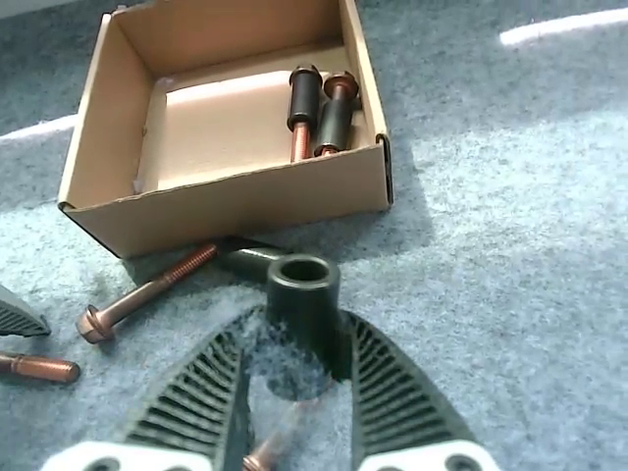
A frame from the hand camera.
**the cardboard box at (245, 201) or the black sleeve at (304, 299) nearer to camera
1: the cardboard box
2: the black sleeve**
2: the black sleeve

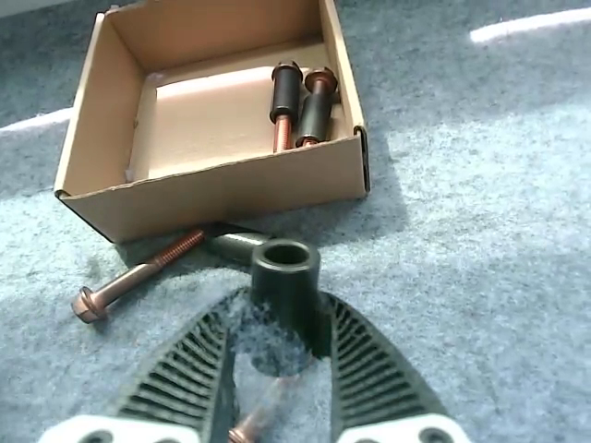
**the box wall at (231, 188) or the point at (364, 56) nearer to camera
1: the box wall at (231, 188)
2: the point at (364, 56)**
1: the box wall at (231, 188)

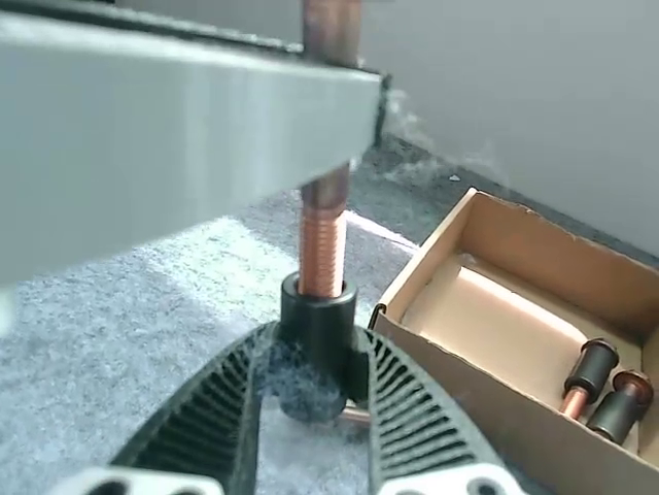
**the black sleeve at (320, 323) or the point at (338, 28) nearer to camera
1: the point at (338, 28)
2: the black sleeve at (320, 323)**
1: the point at (338, 28)

